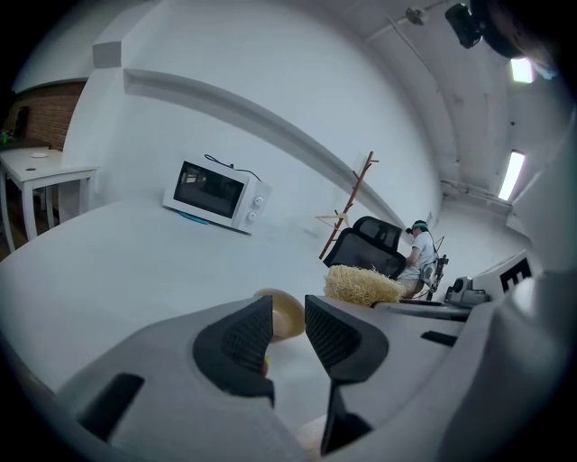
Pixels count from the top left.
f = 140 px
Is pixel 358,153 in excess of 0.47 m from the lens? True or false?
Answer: true
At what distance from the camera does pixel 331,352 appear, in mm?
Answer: ~69 mm
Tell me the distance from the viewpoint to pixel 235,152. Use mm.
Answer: ~871 mm
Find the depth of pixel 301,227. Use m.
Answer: ~1.273 m
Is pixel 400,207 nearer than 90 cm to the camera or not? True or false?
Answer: false
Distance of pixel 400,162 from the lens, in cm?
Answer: ~131.0 cm
